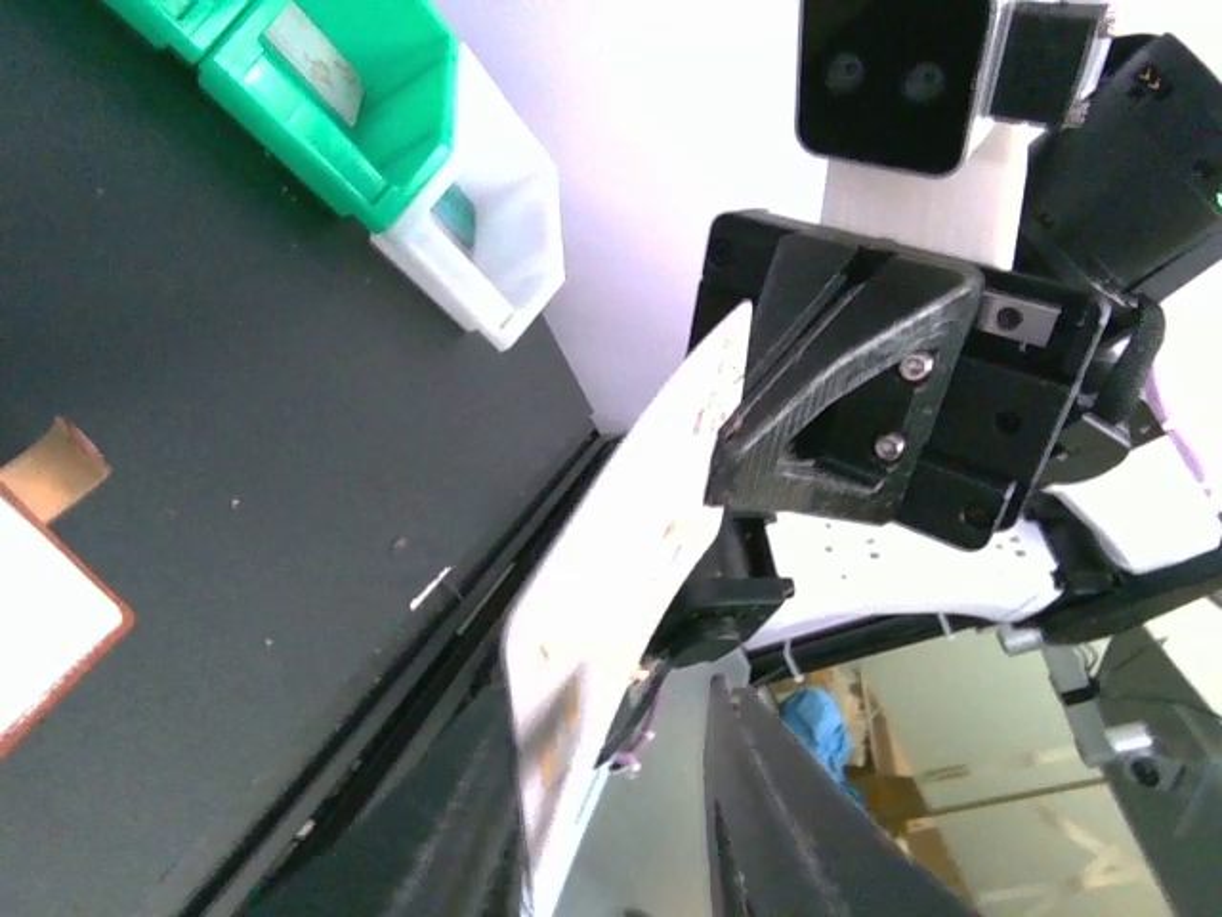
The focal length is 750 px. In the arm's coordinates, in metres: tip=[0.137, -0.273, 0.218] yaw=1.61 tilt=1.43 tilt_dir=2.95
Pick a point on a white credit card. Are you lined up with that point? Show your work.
White credit card: at (587, 612)
Going straight down, the gripper lands at: (566, 737)
Error right in the picture ~ -0.005 m (measured parallel to the ground, though from here the point appears right of the landing spot)
Error up in the picture ~ 0.014 m
Picture right, in the arm's axes = (cos(yaw), sin(yaw)) = (cos(1.61), sin(1.61)) = (-0.039, 0.999)
Picture up, in the arm's axes = (-sin(yaw), cos(yaw)) = (-0.999, -0.039)
Move = error right * picture right + error up * picture up = -0.005 * (-0.039, 0.999) + 0.014 * (-0.999, -0.039) = (-0.014, -0.006) m
New position = tip + move = (0.137, -0.273) + (-0.014, -0.006) = (0.123, -0.279) m
Length of the move = sqrt((-0.014)**2 + (-0.006)**2) = 0.015 m
Lined up (within 0.02 m)? 0.015 < 0.02, so yes
